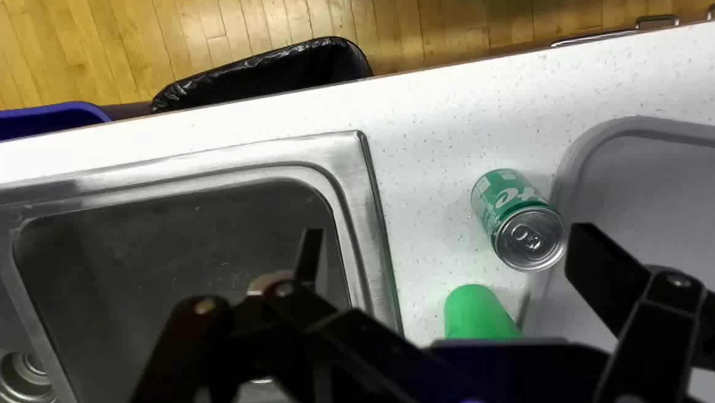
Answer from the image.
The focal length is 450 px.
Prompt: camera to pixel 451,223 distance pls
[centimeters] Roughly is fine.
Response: 45 cm

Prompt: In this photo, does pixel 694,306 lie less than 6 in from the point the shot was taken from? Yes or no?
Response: yes

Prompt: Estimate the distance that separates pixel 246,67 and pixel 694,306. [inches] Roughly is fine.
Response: 29 in

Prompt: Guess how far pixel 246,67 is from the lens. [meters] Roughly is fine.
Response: 0.75 m

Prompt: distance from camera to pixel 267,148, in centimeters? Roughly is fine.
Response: 43 cm

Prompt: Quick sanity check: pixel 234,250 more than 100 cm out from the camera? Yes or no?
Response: no

